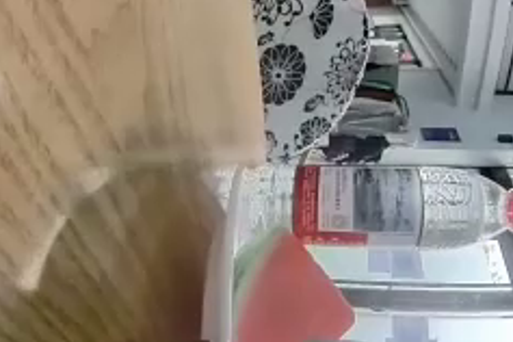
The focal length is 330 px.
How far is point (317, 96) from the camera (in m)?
0.521
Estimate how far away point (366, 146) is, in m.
3.202
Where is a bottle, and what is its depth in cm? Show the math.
Location: (343, 204)
Opposite edges: (415, 245), (418, 167)
Apparent span = √((418 − 415)² + (245 − 167)²) = 78 px
True span ≈ 5.2 cm
Depth = focal length × true span ÷ apparent span = 330 × 5.2 ÷ 78 = 22.0 cm
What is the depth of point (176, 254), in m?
0.133
